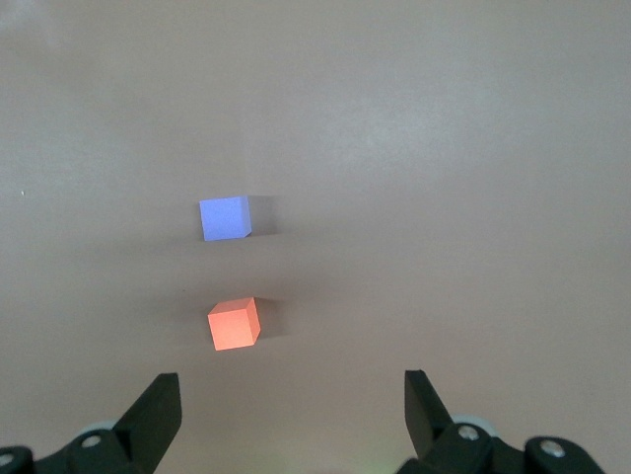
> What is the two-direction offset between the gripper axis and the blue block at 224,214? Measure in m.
left: 0.123 metres / up: 0.048 metres
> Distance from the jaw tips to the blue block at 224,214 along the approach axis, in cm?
40.7 centimetres
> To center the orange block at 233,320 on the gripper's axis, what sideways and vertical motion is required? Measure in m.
left: 0.117 metres / down: 0.116 metres
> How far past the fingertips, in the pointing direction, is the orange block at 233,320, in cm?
41.8 centimetres
